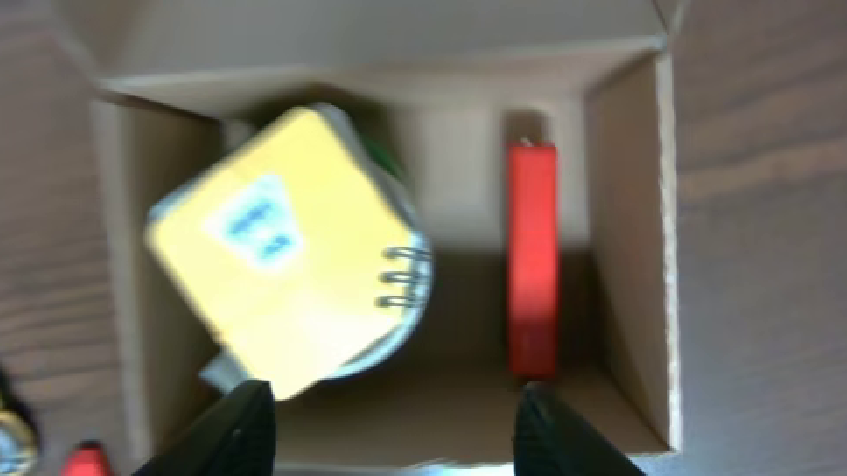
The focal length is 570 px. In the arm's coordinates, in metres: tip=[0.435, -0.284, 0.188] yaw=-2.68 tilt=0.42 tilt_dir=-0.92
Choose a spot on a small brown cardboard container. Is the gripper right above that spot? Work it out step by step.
Small brown cardboard container: pixel (466, 14)
Going straight down, the gripper lands at: (412, 291)
Gap right in the picture ≈ 0.017 m
Gap up in the picture ≈ 0.094 m
Picture right, in the arm's axes = (cos(yaw), sin(yaw)) = (cos(-2.68), sin(-2.68)) = (-0.895, -0.445)
Picture up, in the arm's axes = (-sin(yaw), cos(yaw)) = (0.445, -0.895)
Move = gap right × picture right + gap up × picture up = 0.017 × (-0.895, -0.445) + 0.094 × (0.445, -0.895) = (0.027, -0.092) m
Target = tip + move = (0.435, -0.284) + (0.027, -0.092) = (0.462, -0.376) m
Distance to move = √(0.027² + (-0.092)²) = 0.096 m
Lined up (within 0.02 m)? 0.096 ≥ 0.02, so no
